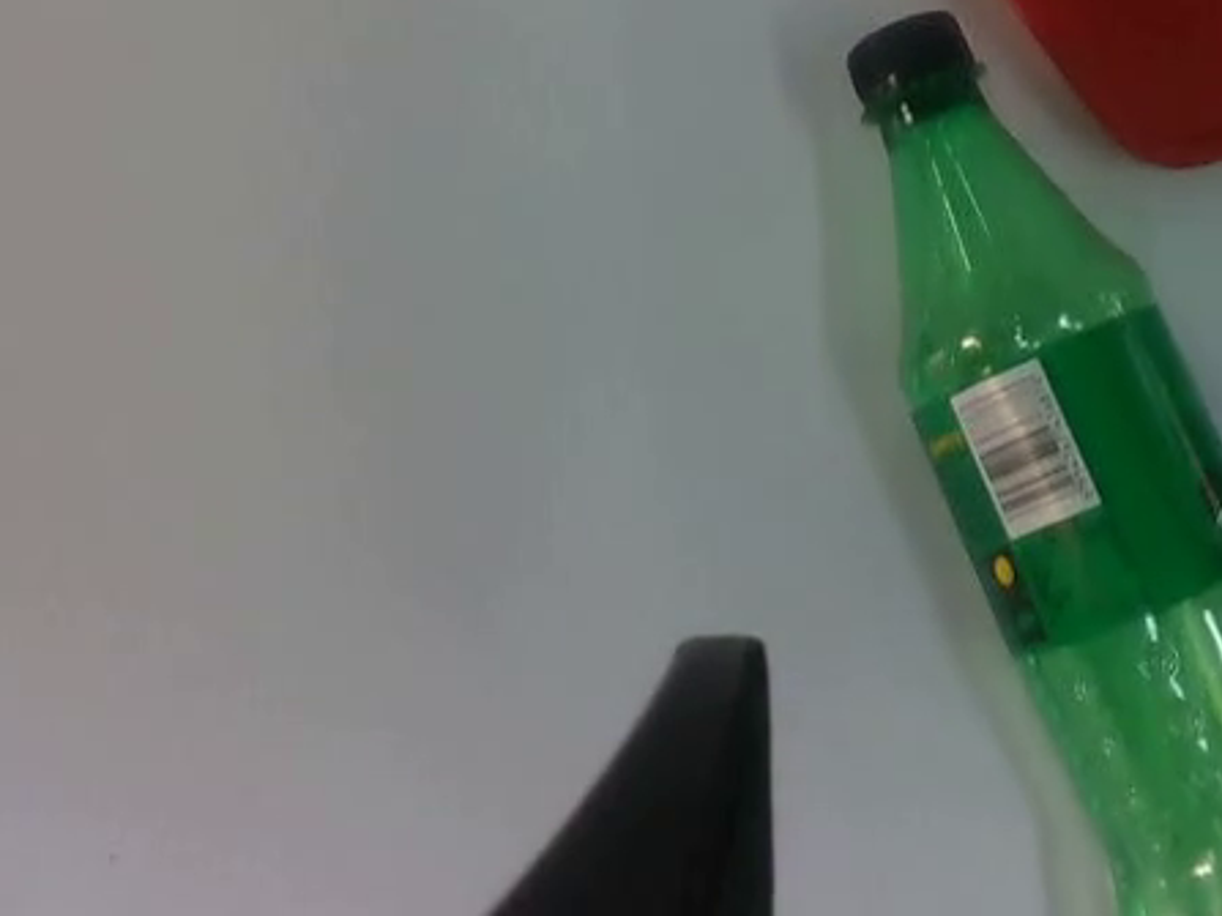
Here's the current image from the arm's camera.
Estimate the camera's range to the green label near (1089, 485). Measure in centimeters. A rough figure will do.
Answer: ~36 cm
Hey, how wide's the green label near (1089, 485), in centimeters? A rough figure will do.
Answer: ~6 cm
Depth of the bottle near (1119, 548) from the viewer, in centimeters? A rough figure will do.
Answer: ~36 cm
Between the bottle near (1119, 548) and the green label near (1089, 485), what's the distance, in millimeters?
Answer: ~15 mm
